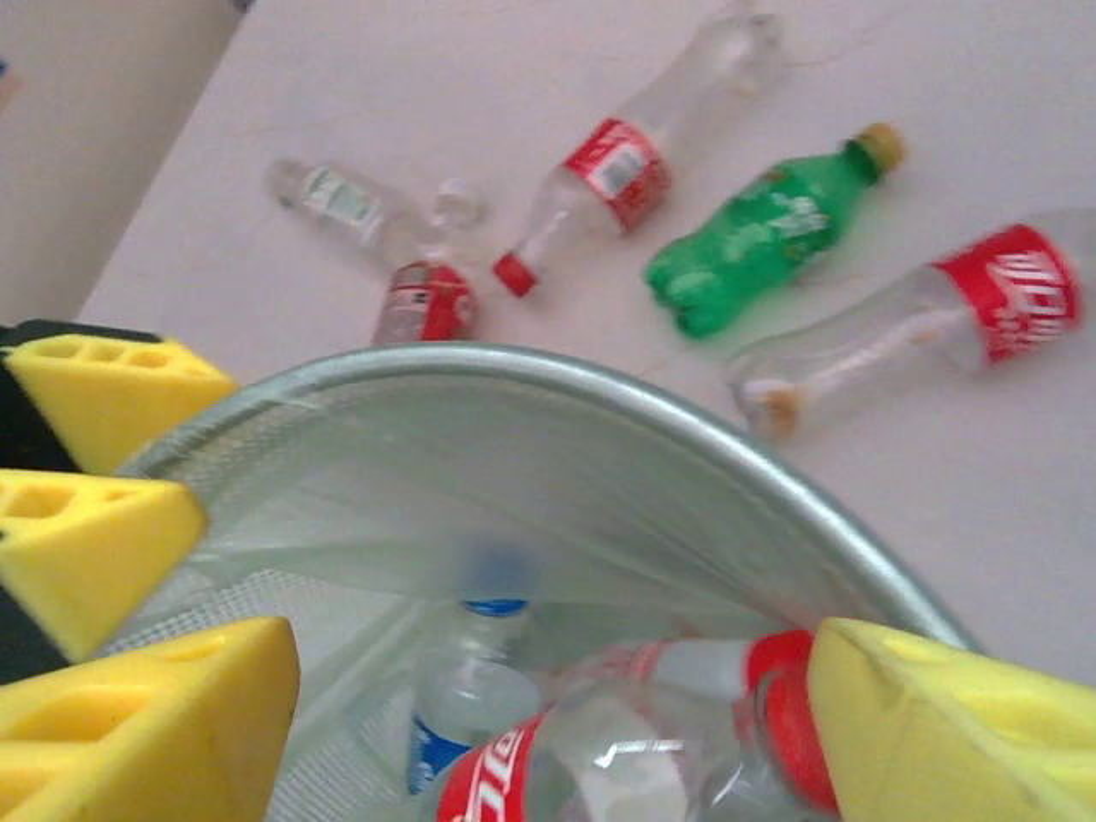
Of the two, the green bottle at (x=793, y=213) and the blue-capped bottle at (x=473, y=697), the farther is the green bottle.
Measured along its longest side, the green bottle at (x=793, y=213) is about 16.2 cm.
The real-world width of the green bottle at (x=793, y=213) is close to 5.4 cm.
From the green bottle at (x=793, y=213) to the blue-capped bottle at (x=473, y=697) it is 29.6 cm.
